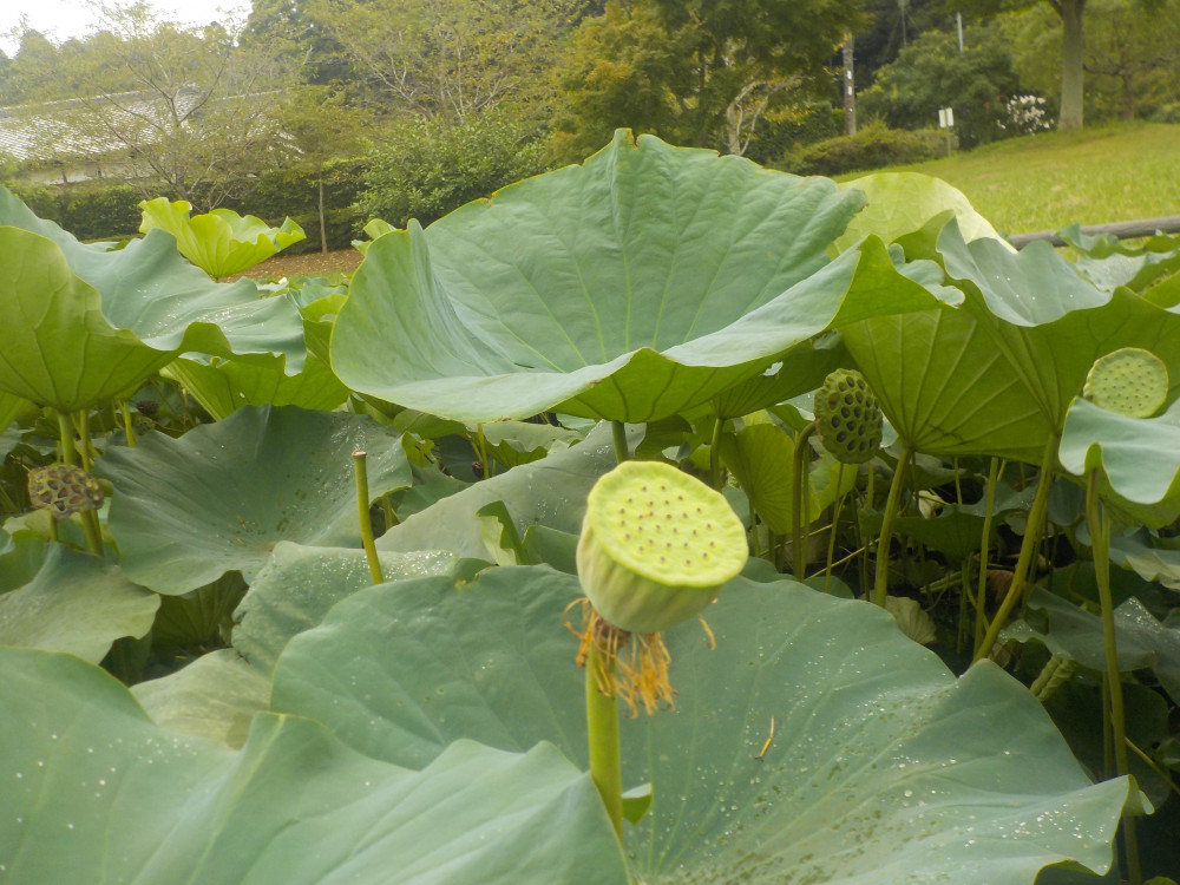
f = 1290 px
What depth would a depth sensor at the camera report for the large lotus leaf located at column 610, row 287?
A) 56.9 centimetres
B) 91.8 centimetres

B)

